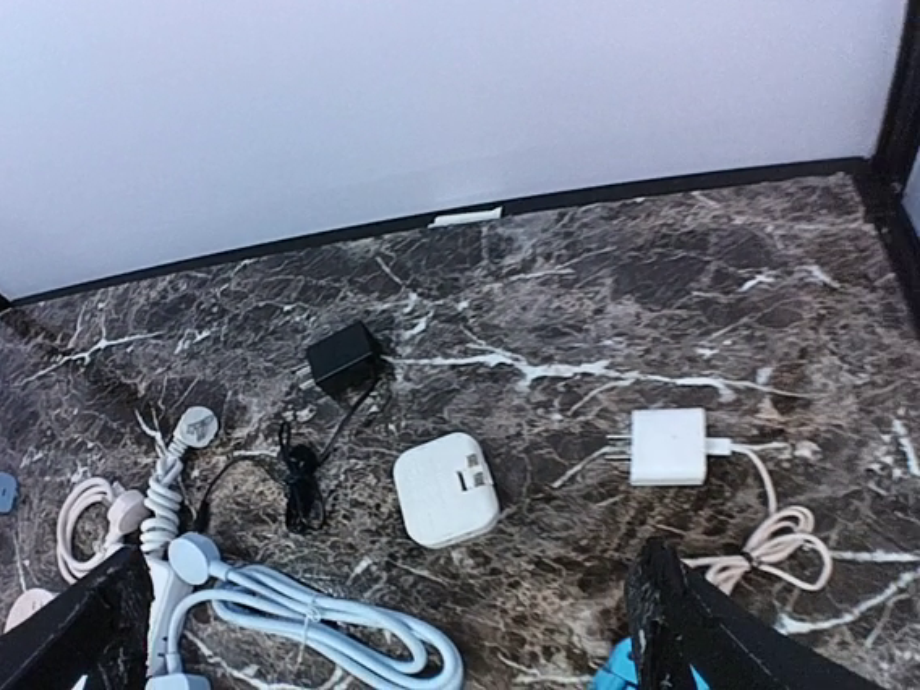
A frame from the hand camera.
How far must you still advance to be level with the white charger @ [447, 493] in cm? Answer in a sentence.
For the fingertips to be even with the white charger @ [447, 493], the arm must advance 17.7 centimetres.
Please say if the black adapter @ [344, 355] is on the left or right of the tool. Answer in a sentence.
The lateral correction needed for the black adapter @ [344, 355] is to the left.
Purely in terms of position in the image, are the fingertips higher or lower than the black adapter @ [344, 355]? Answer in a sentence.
The fingertips are lower in the image.
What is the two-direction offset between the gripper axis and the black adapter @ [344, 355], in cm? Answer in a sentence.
The gripper should go 3.3 centimetres to the left and 11.9 centimetres down.
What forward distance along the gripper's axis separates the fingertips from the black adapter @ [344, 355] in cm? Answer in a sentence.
The remaining forward travel before the fingers are even with the black adapter @ [344, 355] is 28.1 centimetres.
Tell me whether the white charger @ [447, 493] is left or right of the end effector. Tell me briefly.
The white charger @ [447, 493] lies to the gripper's right.
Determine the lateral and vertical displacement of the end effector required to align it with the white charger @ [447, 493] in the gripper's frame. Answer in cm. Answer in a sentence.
The gripper should go 3.5 centimetres to the right and 15.4 centimetres down.
